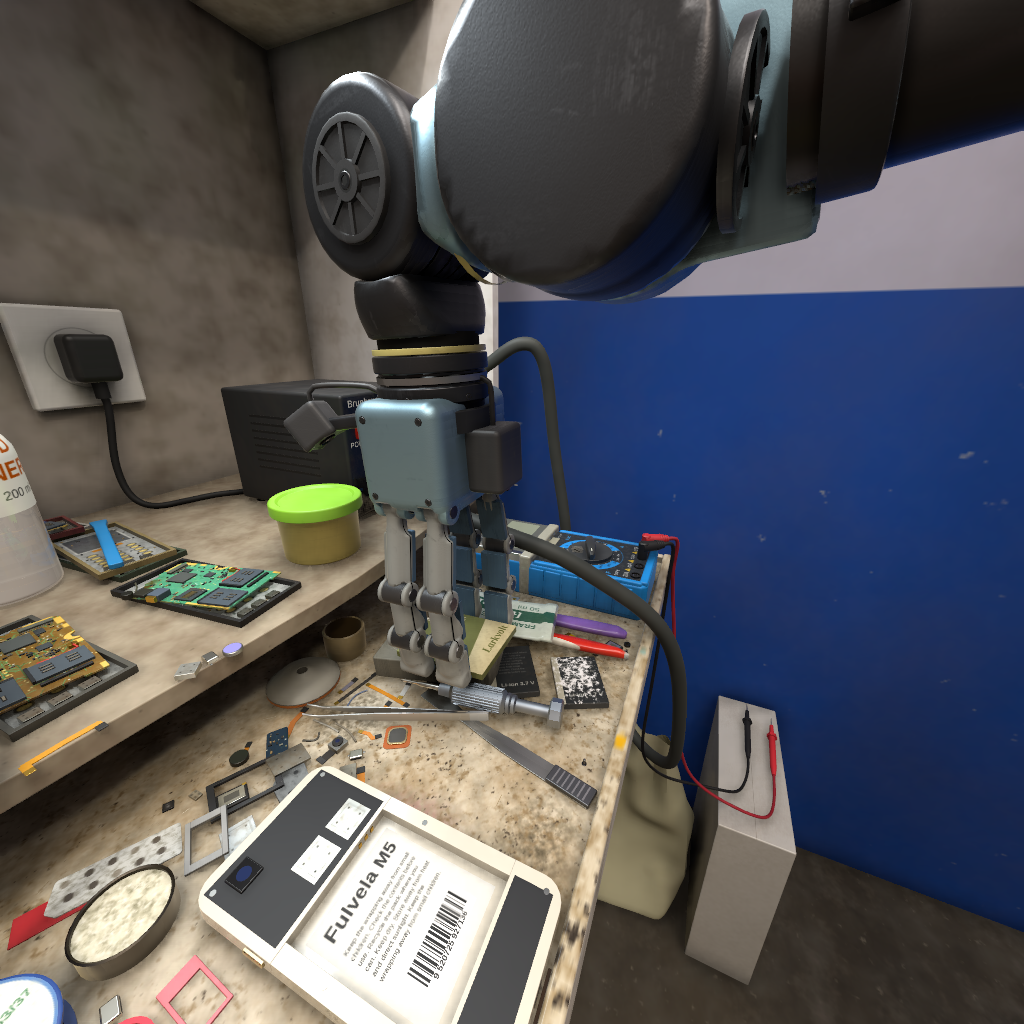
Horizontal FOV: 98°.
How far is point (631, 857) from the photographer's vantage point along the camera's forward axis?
755 millimetres

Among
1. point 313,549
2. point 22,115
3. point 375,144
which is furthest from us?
point 22,115

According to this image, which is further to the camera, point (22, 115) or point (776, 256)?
point (776, 256)

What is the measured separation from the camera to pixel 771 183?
15.6 cm

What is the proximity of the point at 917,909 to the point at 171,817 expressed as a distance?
44.45 inches

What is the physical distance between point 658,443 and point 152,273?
2.156 feet

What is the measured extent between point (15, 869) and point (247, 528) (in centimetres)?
24.0

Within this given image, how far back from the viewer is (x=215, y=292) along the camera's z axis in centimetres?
49.4

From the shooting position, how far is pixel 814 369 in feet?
1.921

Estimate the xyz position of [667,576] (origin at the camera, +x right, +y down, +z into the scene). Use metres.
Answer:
(0.158, 0.065, 0.446)

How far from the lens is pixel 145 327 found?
43.9cm

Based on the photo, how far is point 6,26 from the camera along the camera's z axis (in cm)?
33.1

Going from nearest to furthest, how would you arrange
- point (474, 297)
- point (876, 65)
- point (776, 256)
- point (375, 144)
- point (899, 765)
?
point (876, 65), point (375, 144), point (474, 297), point (776, 256), point (899, 765)

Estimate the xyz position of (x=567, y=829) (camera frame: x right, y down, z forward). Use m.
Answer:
(0.028, 0.161, 0.223)

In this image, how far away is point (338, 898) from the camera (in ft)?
0.624

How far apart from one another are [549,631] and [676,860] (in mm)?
647

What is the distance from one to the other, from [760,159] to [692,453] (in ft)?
1.842

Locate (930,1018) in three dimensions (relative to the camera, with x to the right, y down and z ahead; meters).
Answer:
(0.593, 0.718, 0.624)

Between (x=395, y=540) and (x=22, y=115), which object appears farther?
(x=22, y=115)

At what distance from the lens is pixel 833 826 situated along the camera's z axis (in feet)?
2.596

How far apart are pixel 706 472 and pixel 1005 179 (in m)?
0.425

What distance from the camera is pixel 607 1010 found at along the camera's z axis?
0.629 metres

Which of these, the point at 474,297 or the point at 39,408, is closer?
the point at 474,297
